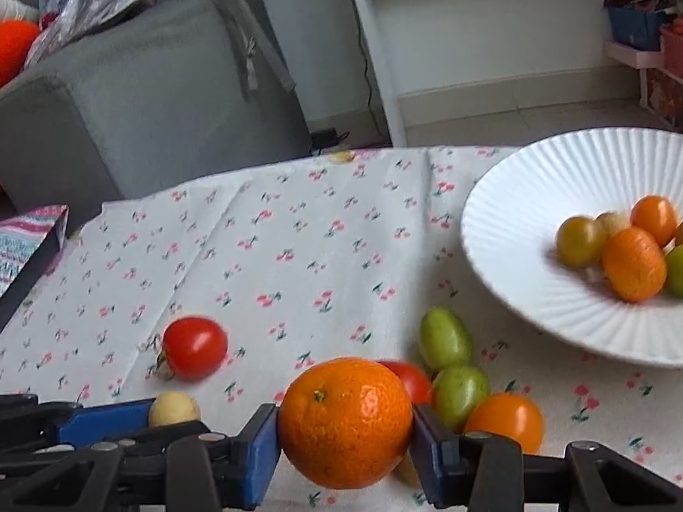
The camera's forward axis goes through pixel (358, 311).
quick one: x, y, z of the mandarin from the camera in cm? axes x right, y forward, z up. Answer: 0.1, 12.1, -3.0
